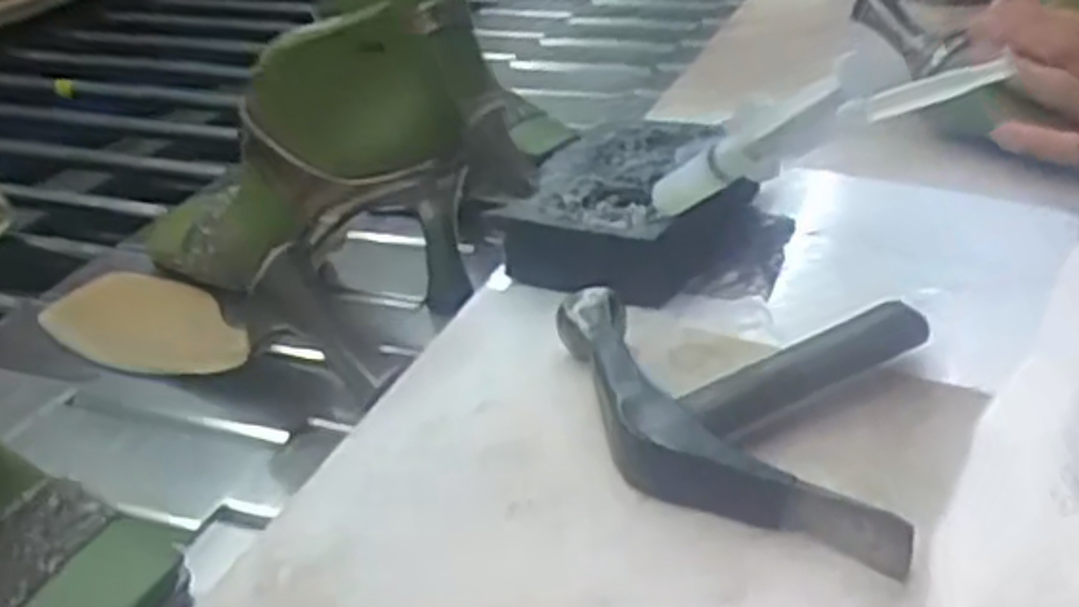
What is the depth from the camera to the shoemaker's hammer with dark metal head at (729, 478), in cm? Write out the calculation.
Edges: (557, 330), (930, 330)
Physical size parallel to the image plane ≈ 13.2 cm
Size in the image = 930 - 557 = 373 px
Focal length ≈ 1150 px
Distance = focal length · physical size / size in the image = 1150 · 13.2 / 373 = 40.7 cm
